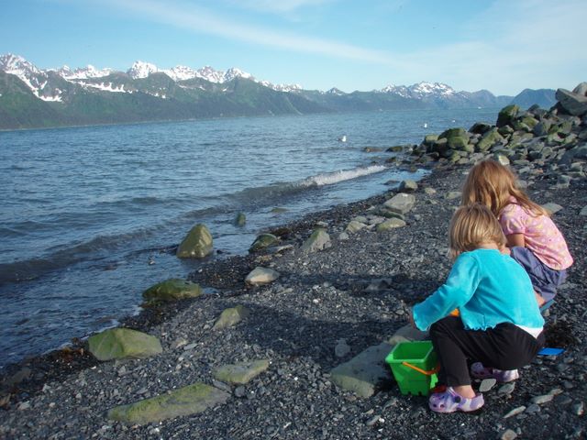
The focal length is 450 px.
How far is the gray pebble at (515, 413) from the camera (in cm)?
423.8
